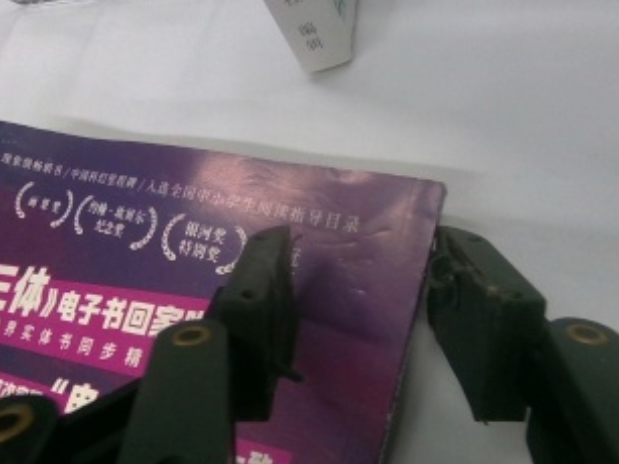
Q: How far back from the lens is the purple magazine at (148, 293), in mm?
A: About 136 millimetres.
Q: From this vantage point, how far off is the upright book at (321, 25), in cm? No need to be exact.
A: About 13 centimetres.
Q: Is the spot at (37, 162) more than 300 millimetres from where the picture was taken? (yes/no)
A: No.
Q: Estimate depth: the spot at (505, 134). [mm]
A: It's roughly 114 millimetres from the lens.
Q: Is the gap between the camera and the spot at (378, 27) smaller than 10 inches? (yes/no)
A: Yes.
